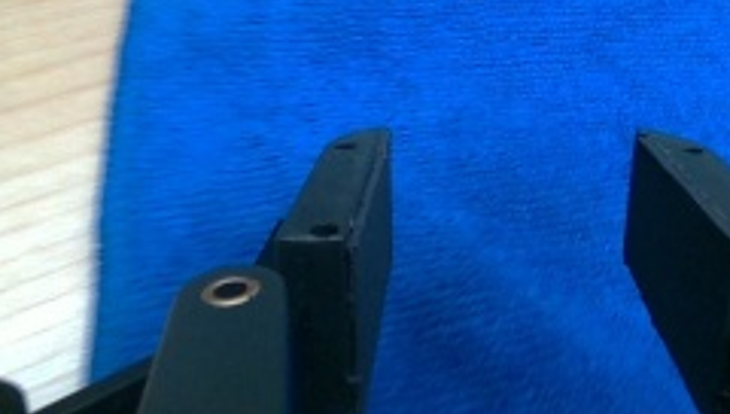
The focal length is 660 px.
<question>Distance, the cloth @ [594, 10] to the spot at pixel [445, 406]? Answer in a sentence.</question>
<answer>That's roughly 11.1 centimeters.</answer>
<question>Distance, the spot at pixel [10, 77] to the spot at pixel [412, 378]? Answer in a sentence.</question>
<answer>That's roughly 11.2 centimeters.</answer>
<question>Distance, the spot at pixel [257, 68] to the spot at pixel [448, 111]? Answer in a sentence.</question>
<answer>That's roughly 4.7 centimeters.</answer>
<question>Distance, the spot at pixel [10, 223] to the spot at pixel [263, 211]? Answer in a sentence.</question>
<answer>That's roughly 4.9 centimeters.</answer>
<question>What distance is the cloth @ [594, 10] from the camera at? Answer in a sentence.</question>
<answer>The camera is 17.1 centimeters from the cloth @ [594, 10].</answer>
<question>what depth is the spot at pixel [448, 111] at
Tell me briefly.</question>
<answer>Approximately 15.6 centimeters.</answer>
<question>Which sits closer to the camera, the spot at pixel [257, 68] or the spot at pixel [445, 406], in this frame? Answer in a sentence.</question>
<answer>It's the spot at pixel [445, 406].</answer>
